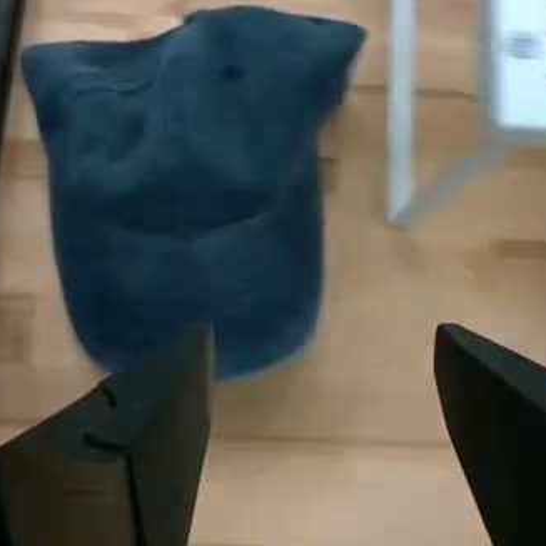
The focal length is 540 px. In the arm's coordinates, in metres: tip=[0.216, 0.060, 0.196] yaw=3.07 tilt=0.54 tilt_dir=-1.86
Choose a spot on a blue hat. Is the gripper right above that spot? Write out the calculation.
Blue hat: at (187, 179)
Spot straight below the gripper: (258, 349)
Gap right in the image: about -0.038 m
Gap up in the image: about 0.087 m
Image right, in the arm's axes = (cos(yaw), sin(yaw)) = (cos(3.07), sin(3.07)) = (-0.997, 0.072)
Image up, in the arm's axes = (-sin(yaw), cos(yaw)) = (-0.072, -0.997)
Move = gap right * image right + gap up * image up = -0.038 * (-0.997, 0.072) + 0.087 * (-0.072, -0.997) = (0.032, -0.089) m
New position = tip + move = (0.216, 0.060) + (0.032, -0.089) = (0.248, -0.029) m
Length of the move = sqrt(0.032^2 + (-0.089)^2) = 0.095 m
Lined up (within 0.02 m)? 0.095 >= 0.02, so no
